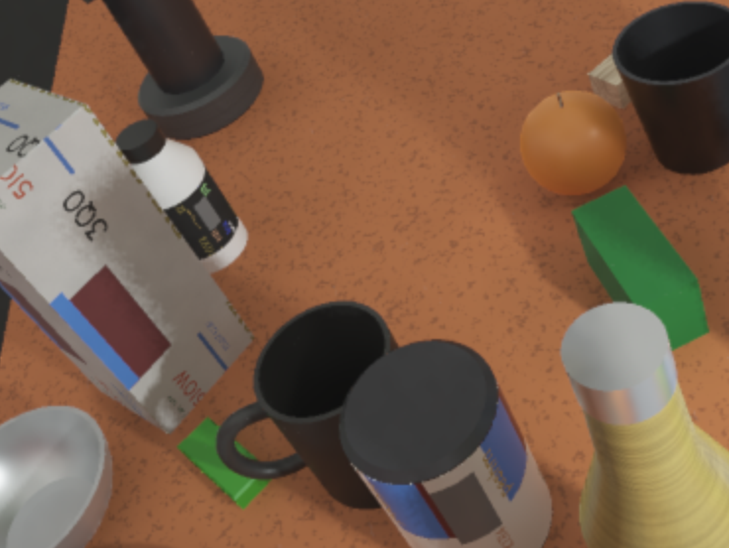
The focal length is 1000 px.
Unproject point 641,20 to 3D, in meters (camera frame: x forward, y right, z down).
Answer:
(0.601, 0.173, -0.158)

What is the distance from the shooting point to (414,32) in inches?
32.97

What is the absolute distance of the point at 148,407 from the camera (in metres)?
0.618

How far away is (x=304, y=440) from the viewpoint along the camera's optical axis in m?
0.504

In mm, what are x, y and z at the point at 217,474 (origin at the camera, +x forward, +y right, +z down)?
(586, -83, 113)

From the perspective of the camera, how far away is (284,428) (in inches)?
19.83

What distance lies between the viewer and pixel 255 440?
610 millimetres

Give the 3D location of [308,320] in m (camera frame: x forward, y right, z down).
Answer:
(0.541, -0.030, 0.024)

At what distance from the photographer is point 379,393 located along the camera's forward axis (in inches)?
17.84

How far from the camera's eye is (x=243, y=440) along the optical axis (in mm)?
613

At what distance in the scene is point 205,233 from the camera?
70.2 centimetres

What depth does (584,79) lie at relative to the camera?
0.716m
